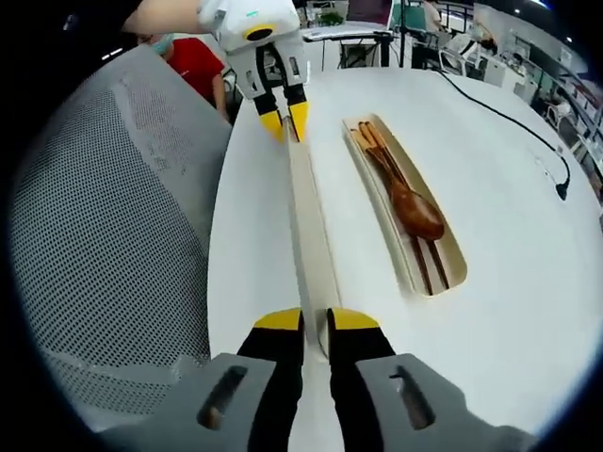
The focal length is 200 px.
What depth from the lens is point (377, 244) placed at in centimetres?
16.7

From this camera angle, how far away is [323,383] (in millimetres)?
113

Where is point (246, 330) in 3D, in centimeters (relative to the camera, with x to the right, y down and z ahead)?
(-5.5, 9.2, 14.3)

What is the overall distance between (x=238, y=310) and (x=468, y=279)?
208 millimetres

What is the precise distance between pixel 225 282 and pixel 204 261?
0.188 ft

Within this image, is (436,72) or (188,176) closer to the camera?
(188,176)

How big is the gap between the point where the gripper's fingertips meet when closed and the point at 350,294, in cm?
2.9

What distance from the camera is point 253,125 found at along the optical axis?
31.0 centimetres

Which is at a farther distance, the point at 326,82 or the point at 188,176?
the point at 326,82

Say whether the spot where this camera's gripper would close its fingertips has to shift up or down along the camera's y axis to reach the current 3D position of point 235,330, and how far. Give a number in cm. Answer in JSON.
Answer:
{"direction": "down", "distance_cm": 3.8}

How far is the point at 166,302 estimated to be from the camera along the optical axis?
5.41 inches

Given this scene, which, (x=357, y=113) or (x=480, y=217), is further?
(x=357, y=113)

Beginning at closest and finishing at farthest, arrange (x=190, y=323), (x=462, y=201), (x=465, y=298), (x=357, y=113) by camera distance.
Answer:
(x=465, y=298) → (x=190, y=323) → (x=462, y=201) → (x=357, y=113)

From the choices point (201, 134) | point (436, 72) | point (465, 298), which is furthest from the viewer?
point (436, 72)

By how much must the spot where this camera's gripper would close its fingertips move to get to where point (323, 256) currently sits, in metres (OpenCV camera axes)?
(-0.002, -0.028, 0.021)

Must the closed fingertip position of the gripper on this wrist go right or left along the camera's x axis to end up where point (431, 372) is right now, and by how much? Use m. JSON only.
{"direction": "right", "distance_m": 0.031}

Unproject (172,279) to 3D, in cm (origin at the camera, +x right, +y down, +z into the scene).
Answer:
(-13.6, 5.7, 15.4)

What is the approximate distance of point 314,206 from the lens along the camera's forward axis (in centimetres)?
17.6

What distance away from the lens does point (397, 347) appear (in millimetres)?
120

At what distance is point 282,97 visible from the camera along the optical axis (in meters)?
0.362

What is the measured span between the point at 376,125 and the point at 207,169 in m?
0.245

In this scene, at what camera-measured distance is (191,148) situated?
23.1cm

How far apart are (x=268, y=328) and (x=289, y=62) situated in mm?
230

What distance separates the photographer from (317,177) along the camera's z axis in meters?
0.218

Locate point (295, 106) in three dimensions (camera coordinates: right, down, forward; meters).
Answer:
(-0.018, -0.125, 0.193)

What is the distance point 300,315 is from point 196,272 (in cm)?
14.9

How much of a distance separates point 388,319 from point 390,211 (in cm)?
9.9
